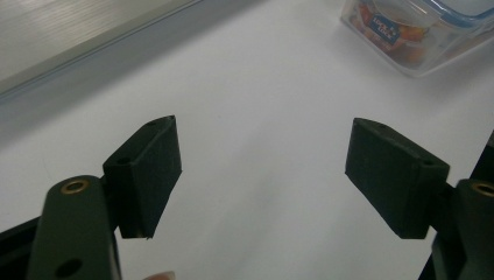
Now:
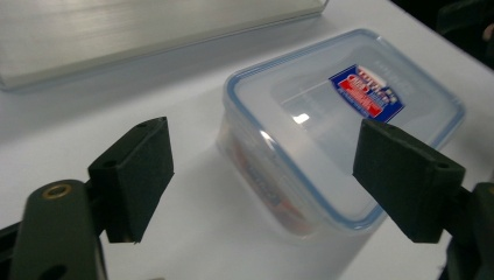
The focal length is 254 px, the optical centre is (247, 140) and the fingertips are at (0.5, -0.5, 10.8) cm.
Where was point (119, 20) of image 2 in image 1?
[89, 5]
